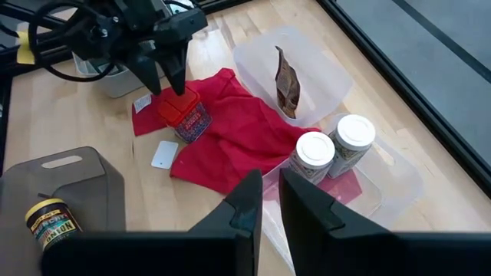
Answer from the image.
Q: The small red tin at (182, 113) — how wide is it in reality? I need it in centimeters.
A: Around 6.3 centimeters
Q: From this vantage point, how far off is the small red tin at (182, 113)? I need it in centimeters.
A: Around 36.8 centimeters
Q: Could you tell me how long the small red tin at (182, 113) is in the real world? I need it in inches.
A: Around 3.6 inches
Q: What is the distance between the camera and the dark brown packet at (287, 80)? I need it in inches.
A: Around 15.5 inches
